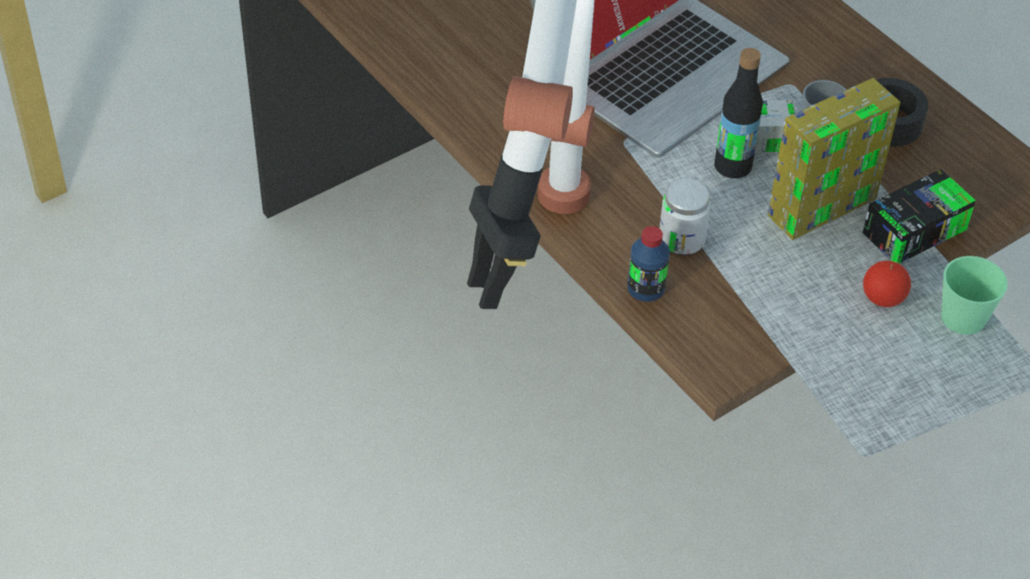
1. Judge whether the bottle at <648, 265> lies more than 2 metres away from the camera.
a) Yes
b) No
a) Yes
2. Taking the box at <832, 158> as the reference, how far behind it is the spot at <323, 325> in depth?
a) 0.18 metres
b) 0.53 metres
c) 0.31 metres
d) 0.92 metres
d) 0.92 metres
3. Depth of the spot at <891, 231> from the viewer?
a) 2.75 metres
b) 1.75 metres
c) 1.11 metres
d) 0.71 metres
a) 2.75 metres
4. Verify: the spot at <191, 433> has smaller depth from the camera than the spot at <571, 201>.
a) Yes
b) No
b) No
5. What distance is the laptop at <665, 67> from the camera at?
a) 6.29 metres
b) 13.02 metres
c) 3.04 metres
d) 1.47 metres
c) 3.04 metres
